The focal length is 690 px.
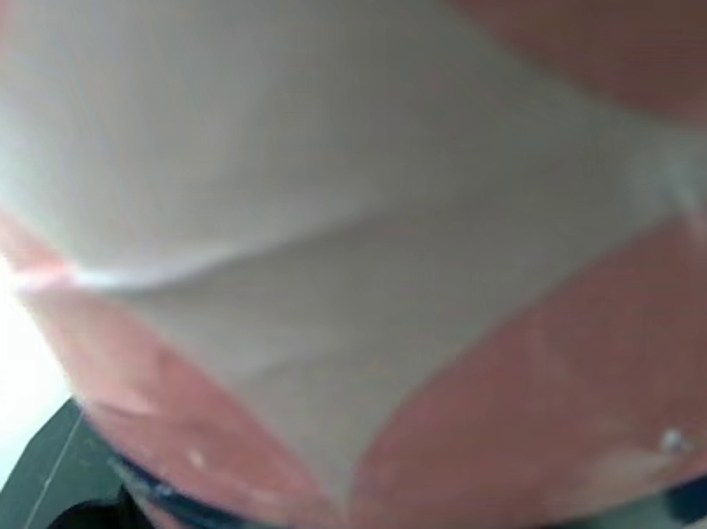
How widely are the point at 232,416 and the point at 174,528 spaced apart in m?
0.016

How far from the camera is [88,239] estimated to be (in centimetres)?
6.4

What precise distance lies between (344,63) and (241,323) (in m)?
0.023

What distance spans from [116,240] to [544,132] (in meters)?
0.040

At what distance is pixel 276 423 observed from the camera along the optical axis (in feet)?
0.181

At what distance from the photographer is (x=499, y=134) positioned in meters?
0.061

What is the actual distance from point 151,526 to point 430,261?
3.7 centimetres

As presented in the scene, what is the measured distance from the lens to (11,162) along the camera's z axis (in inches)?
2.68

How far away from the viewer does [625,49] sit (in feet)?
0.210

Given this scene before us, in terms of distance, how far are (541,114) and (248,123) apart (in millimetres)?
27

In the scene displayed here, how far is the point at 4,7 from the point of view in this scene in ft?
0.196

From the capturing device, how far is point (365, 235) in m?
0.055

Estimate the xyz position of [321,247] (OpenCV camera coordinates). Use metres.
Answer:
(-0.002, -0.001, 0.054)

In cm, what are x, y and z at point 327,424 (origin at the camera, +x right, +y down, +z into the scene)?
(-0.2, 1.2, 5.5)

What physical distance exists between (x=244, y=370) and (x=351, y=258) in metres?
0.012

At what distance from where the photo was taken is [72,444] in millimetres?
70

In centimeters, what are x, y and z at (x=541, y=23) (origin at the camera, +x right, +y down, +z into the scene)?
(1.7, -2.1, 5.9)

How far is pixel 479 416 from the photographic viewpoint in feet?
0.177
